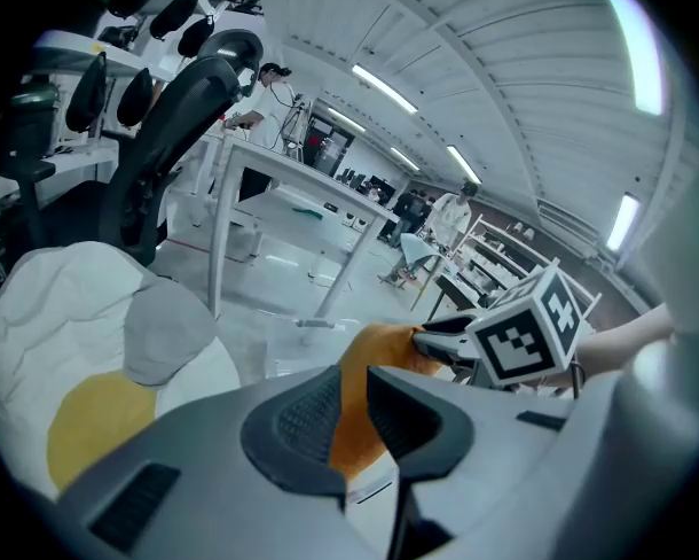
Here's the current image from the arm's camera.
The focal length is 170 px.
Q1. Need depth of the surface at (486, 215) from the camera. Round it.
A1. 3.55m

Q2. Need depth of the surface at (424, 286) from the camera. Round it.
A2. 1.83m

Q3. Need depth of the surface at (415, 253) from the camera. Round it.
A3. 1.64m

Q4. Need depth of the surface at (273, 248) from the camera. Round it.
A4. 1.53m

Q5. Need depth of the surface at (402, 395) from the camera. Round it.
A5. 0.07m

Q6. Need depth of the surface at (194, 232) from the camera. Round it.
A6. 1.11m

